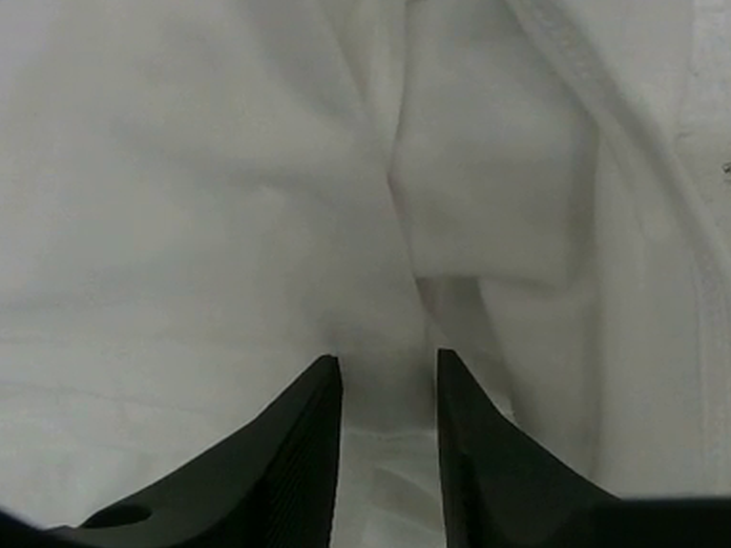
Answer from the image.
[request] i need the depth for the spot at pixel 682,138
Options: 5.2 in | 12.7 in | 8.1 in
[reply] 5.2 in
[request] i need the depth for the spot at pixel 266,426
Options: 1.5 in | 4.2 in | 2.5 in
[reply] 4.2 in
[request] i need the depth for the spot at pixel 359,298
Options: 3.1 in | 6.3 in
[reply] 6.3 in
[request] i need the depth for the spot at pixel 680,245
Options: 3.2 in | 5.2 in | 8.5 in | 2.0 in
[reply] 5.2 in
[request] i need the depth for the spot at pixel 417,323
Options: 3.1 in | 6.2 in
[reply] 6.2 in
